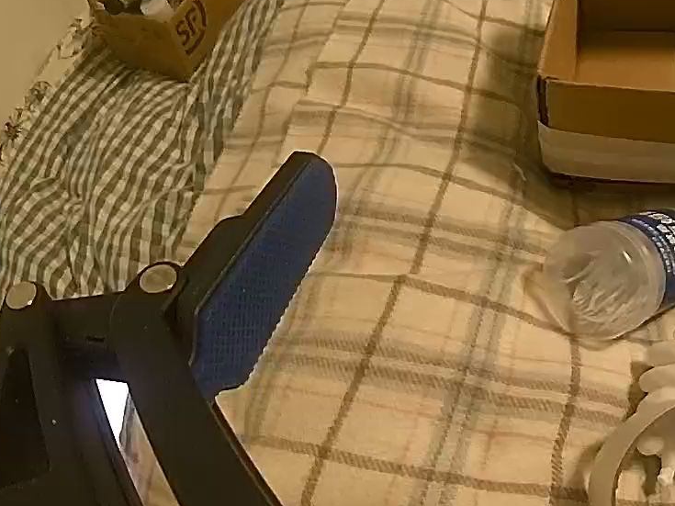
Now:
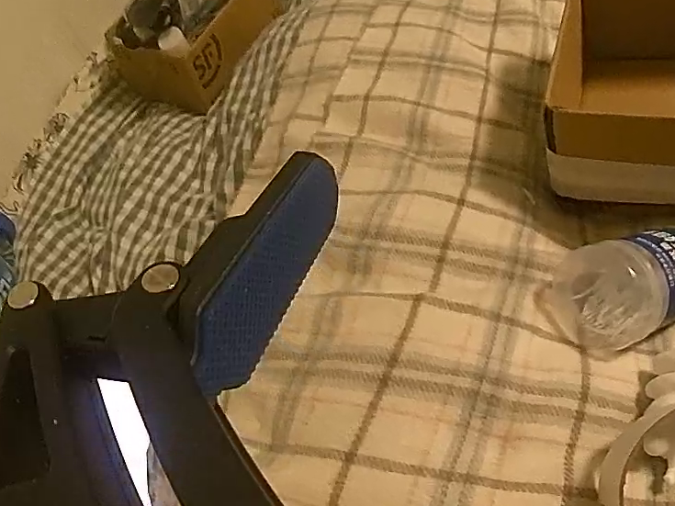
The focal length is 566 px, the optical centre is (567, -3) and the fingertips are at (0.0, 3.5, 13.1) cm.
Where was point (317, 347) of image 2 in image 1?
[293, 332]
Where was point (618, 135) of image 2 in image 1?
[613, 109]
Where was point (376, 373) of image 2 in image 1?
[354, 361]
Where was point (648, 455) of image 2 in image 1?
[642, 455]
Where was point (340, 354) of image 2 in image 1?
[317, 340]
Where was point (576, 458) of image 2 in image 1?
[564, 456]
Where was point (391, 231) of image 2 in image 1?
[373, 207]
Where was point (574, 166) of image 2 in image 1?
[567, 141]
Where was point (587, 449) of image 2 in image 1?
[576, 446]
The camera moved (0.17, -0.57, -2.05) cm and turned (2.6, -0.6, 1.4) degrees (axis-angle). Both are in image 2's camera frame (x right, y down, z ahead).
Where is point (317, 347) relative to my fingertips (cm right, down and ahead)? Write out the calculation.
In image 1: (293, 332)
Lens distortion: too large to triangulate
Depth ≈ 22.8 cm
Right of the camera ≈ -12.8 cm
Down from the camera ≈ 17.9 cm
Offset = (right, down, depth) - fingertips = (-12.8, 17.9, 22.8) - (0.0, 3.5, 13.1) = (-12.8, 14.4, 9.7) cm
Between the fingers? no
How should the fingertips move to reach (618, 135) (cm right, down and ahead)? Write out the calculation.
In image 1: (613, 109)
Lens distortion: small
Corrected for the turn = (613, 109) rotated by (-2.6, 0.6, -1.4) degrees = (623, 135)
Disparity in x = 623 - 618 = 5 px, too small to triangulate
Depth ≈ 35.0 cm
Right of the camera ≈ 3.2 cm
Down from the camera ≈ 8.7 cm
Offset = (right, down, depth) - fingertips = (3.2, 8.7, 35.0) - (0.0, 3.5, 13.1) = (3.2, 5.2, 21.9) cm
Between the fingers? no
